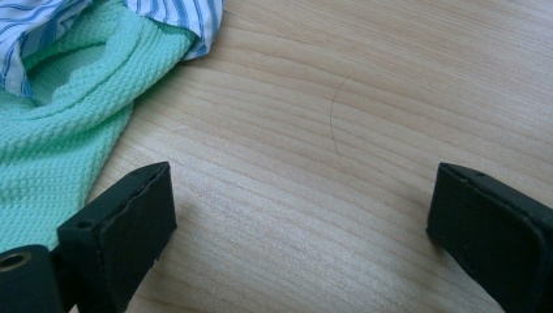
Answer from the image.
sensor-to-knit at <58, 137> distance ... 10.3 cm.
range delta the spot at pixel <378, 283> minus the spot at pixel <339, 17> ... -5.8 cm.
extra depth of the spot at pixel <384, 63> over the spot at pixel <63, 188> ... 2.9 cm.
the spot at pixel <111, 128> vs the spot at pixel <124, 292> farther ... The spot at pixel <111, 128>.
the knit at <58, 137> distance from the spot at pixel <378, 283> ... 12.2 cm.
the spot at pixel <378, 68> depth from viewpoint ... 12.8 cm.
